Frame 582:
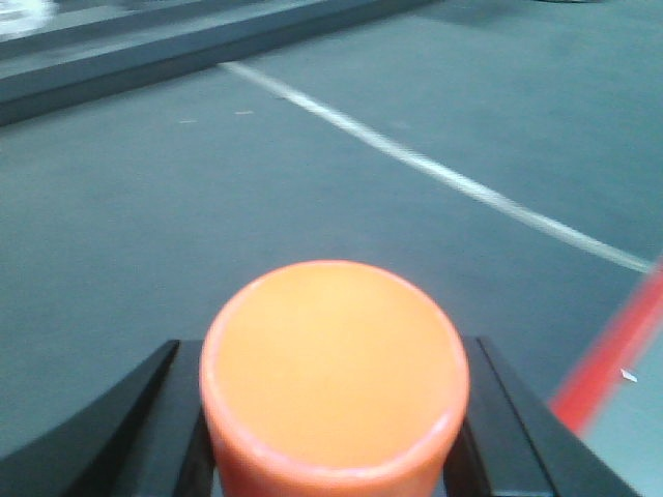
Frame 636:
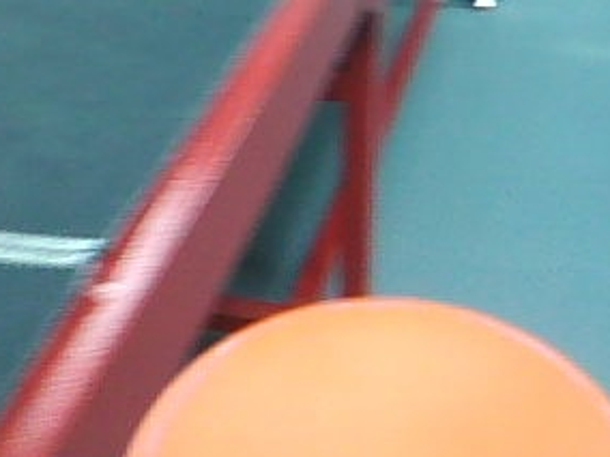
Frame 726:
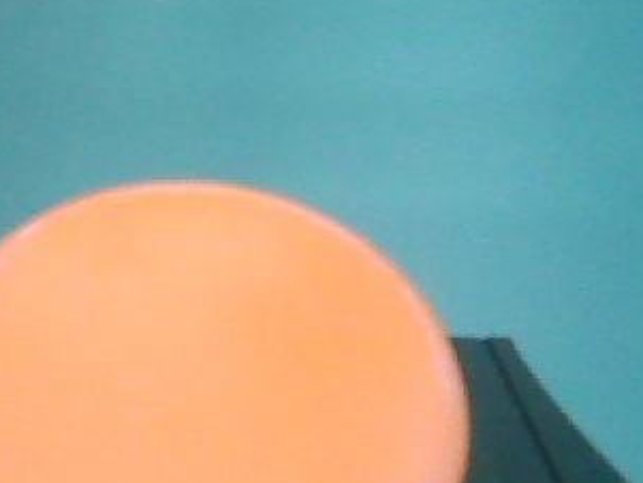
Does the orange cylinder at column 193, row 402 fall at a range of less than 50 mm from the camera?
no
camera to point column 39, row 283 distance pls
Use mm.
Depth: 94 mm.
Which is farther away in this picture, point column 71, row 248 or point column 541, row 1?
Point column 541, row 1 is deeper.
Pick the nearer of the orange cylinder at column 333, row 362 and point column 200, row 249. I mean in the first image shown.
The orange cylinder at column 333, row 362 is nearer.
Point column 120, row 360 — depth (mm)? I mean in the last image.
89 mm or so.
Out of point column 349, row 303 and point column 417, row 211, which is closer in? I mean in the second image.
Point column 349, row 303, by the look of it.
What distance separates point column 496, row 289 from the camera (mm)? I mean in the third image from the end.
Approximately 574 mm.
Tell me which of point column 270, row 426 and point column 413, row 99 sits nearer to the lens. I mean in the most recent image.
Point column 270, row 426 is nearer.
